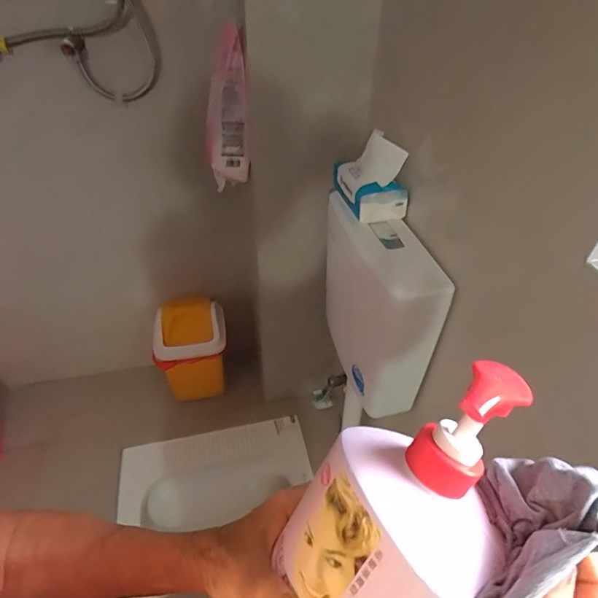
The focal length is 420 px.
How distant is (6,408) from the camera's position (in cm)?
132.6

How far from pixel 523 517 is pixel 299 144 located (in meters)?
0.853

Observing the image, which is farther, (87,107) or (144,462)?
(144,462)

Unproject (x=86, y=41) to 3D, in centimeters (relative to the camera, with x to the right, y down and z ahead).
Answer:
(-45.6, -55.2, 89.2)

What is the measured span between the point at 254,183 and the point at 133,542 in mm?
793

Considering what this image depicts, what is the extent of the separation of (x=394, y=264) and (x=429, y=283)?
7.3 cm

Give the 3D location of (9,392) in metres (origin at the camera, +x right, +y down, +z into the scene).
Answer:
(-0.953, 0.308, 1.365)

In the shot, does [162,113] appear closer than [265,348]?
Yes

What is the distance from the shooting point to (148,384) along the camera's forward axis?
1.404 meters

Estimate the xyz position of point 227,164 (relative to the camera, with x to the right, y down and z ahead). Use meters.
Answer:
(-0.159, -0.301, 0.929)

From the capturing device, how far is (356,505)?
0.201 m

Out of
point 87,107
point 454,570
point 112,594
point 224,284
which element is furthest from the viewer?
point 224,284

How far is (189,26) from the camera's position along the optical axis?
937 millimetres

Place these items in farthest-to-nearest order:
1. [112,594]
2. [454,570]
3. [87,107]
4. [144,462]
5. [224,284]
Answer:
[224,284], [144,462], [87,107], [112,594], [454,570]

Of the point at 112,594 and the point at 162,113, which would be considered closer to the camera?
the point at 112,594

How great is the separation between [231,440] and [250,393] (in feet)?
0.526

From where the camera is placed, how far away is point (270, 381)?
139.5cm

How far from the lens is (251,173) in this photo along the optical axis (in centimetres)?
94.7

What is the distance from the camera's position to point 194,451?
1349 mm

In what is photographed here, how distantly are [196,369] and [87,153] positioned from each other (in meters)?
0.733

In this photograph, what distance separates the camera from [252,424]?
1380 mm

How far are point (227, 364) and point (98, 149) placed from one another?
0.764m

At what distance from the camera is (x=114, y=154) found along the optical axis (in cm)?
120.7
